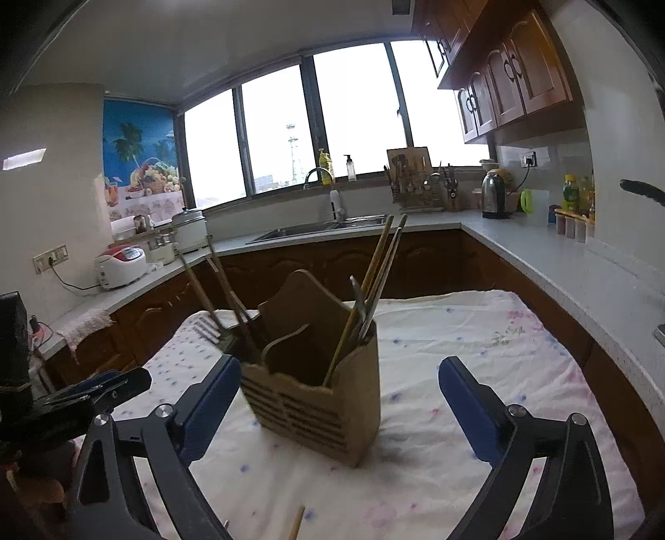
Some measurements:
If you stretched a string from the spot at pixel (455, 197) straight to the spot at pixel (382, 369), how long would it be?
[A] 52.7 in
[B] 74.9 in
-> A
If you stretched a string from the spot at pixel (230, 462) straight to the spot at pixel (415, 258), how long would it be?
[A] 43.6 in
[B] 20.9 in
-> A
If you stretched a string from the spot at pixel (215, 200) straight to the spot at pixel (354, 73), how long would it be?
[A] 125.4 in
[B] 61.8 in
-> B
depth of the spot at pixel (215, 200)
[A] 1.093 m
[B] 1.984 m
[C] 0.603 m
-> B
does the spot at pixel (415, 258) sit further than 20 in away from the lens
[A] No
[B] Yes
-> B
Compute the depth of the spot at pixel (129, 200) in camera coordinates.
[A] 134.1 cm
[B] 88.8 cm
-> A
